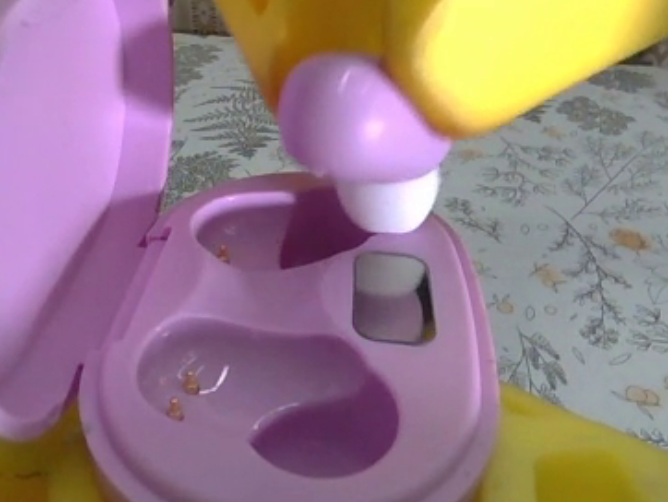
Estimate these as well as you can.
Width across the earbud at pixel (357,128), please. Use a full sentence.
The earbud at pixel (357,128) measures 1.1 centimetres across.

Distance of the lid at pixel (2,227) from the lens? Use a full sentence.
The camera sees the lid at pixel (2,227) at a depth of 6.8 centimetres.

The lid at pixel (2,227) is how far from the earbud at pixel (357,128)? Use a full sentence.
distance from the earbud at pixel (357,128) to the lid at pixel (2,227) is roughly 3.5 centimetres

